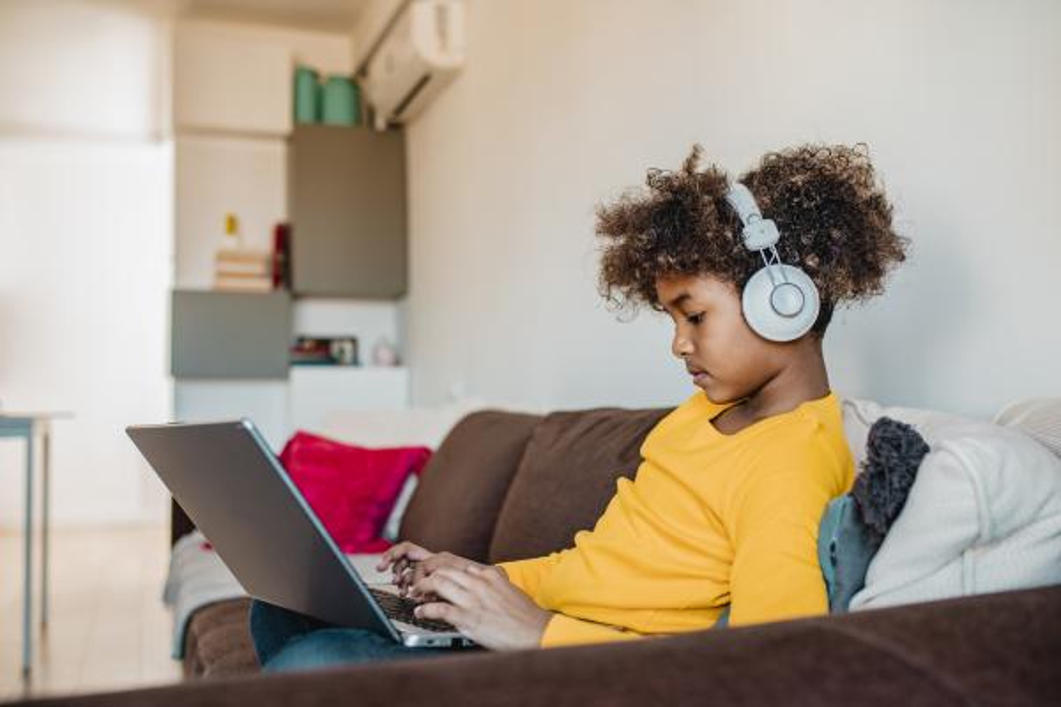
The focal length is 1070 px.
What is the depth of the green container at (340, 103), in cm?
505.1
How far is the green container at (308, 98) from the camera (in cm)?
507.8
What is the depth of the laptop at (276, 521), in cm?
108.2
